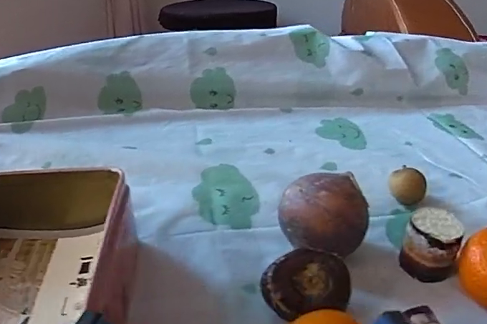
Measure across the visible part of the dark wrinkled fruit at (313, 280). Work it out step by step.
Real size ≈ 4.2 cm
Opposite edges: (261, 291), (349, 273)
Size in pixels = √((349 - 261)² + (291 - 273)²) = 90 px
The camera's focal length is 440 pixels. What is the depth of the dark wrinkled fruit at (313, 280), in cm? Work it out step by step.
Depth = focal length × real size / size in pixels = 440 × 4.2 / 90 = 20.5 cm
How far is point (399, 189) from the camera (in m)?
0.282
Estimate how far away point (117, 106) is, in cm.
41.0
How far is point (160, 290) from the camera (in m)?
0.223
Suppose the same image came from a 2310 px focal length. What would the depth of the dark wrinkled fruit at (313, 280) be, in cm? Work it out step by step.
Depth = focal length × real size / size in pixels = 2310 × 4.2 / 90 = 107.8 cm
